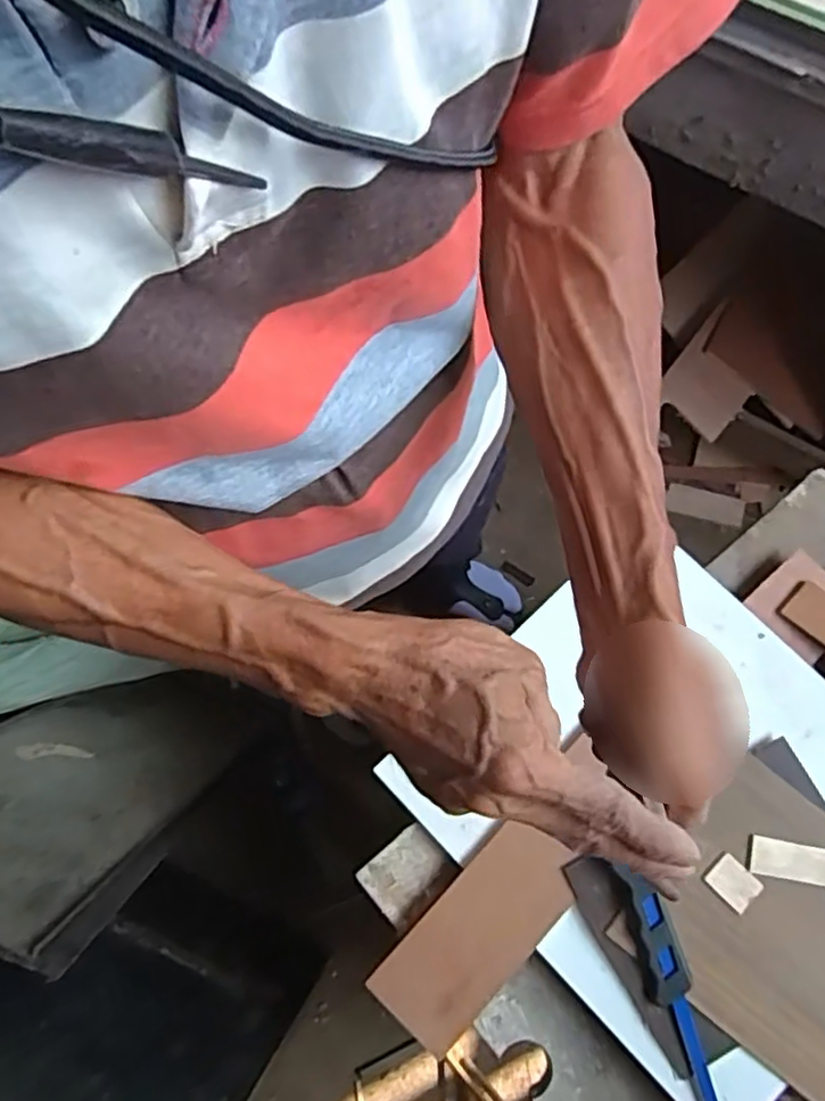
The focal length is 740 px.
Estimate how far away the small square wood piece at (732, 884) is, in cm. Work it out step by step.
Endpoints: (713, 863), (752, 902)
Real size ≈ 4.5 cm
Size in pixels = √((752 - 713)² + (902 - 863)²) = 55 px
Depth = focal length · real size / size in pixels = 740 · 4.5 / 55 = 60.5 cm
